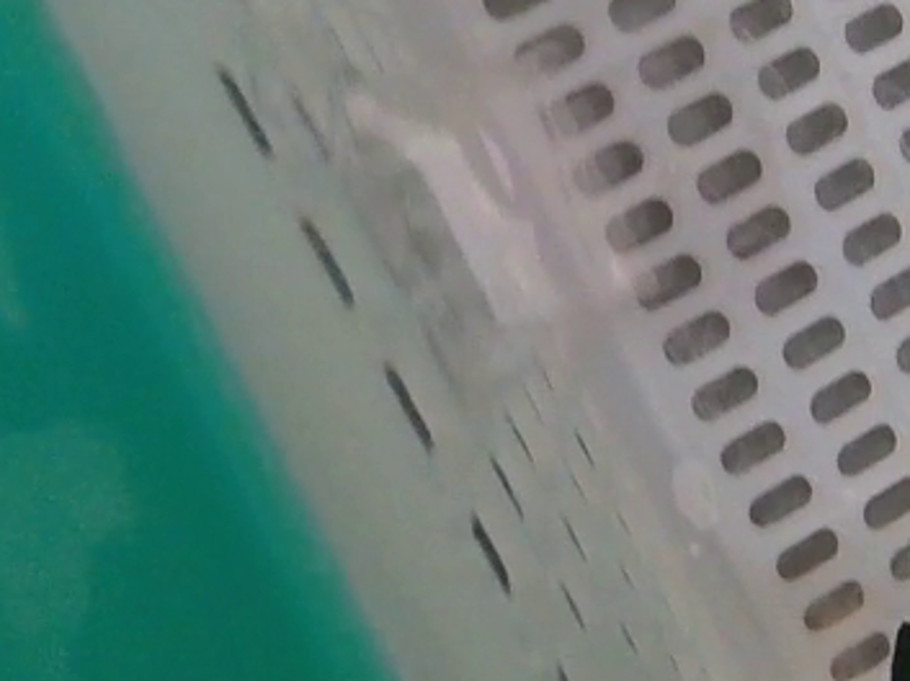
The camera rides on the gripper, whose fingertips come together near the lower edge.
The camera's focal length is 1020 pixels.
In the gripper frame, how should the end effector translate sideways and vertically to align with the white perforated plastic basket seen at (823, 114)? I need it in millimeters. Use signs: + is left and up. [-37, 30]
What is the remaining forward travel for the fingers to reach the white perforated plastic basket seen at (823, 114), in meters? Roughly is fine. 0.08
